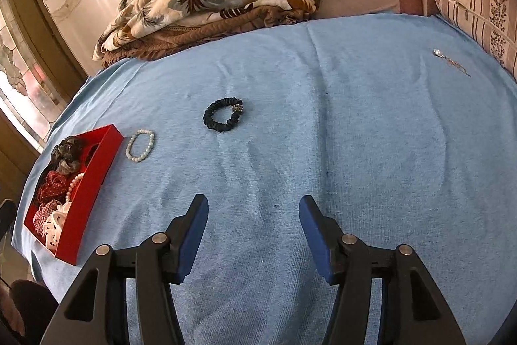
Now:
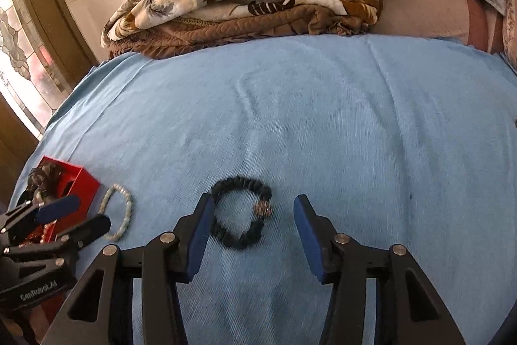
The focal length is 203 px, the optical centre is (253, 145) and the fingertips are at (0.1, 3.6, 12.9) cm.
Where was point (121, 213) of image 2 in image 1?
[145, 143]
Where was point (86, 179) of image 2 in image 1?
[113, 134]
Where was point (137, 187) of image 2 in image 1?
[156, 127]
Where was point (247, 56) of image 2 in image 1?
[222, 47]
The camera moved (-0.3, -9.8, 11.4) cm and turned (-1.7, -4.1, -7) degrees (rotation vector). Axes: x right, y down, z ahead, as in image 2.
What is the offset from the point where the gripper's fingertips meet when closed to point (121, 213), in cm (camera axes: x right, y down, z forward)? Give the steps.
Same point in image 1: (145, 143)
Lens distortion: too large to triangulate
Depth ≈ 17.0 cm
Right of the camera ≈ -13.7 cm
Down from the camera ≈ 7.1 cm
Offset = (right, down, depth) - fingertips = (-13.7, 7.1, 17.0) - (0.1, 3.6, 12.9) = (-13.8, 3.5, 4.1) cm
Is that point where the fingertips would close? no
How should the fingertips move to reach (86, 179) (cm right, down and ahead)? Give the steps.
Same point in image 1: (113, 134)
Lens distortion: too large to triangulate
Depth ≈ 18.6 cm
Right of the camera ≈ -20.8 cm
Down from the camera ≈ 4.2 cm
Offset = (right, down, depth) - fingertips = (-20.8, 4.2, 18.6) - (0.1, 3.6, 12.9) = (-20.9, 0.6, 5.7) cm
Is that point where the fingertips would close? no
